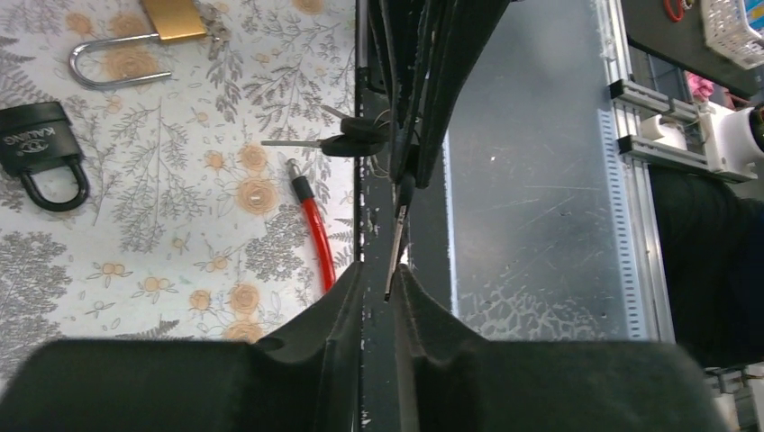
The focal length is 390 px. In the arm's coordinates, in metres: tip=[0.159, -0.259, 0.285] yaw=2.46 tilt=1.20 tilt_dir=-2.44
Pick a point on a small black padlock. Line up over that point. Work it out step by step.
Small black padlock: at (40, 148)
Where the gripper would land: (264, 309)
Gap right in the picture ≈ -0.193 m
Gap up in the picture ≈ 0.119 m
Picture right, in the arm's axes = (cos(yaw), sin(yaw)) = (cos(2.46), sin(2.46)) = (-0.777, 0.630)
Picture up, in the arm's axes = (-sin(yaw), cos(yaw)) = (-0.630, -0.777)
Move = gap right × picture right + gap up × picture up = -0.193 × (-0.777, 0.630) + 0.119 × (-0.630, -0.777) = (0.075, -0.214) m
Goal = tip + move = (0.159, -0.259) + (0.075, -0.214) = (0.234, -0.473) m
Length of the move = √(0.075² + (-0.214)²) = 0.227 m
Already lined up (within 0.02 m)? 0.227 ≥ 0.02, so no
